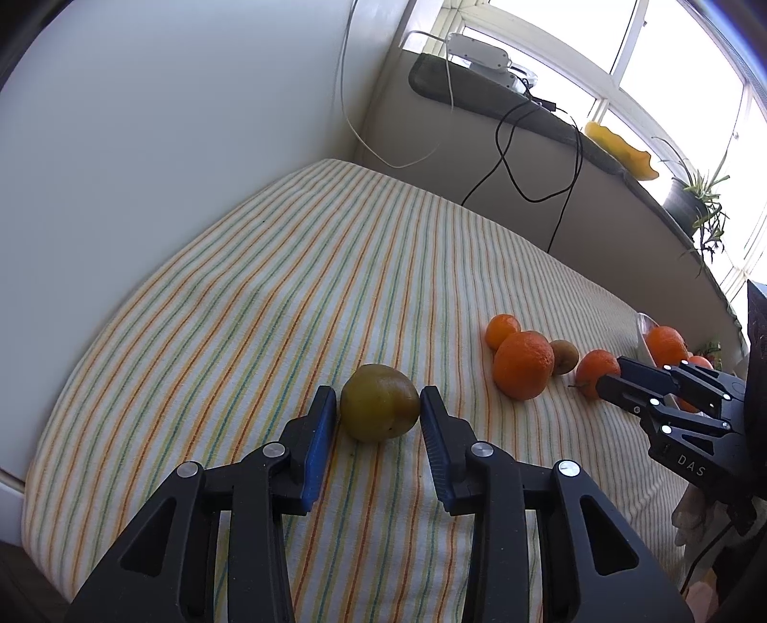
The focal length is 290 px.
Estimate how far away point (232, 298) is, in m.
0.14
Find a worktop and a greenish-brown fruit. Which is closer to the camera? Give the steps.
Worktop: pixel (287, 288), depth ≈ 16.1 cm
Greenish-brown fruit: pixel (380, 402), depth ≈ 10.2 cm
Depths: 10.2 < 16.1
Closer: greenish-brown fruit
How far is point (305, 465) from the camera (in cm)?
7.1
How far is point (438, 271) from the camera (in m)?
0.22
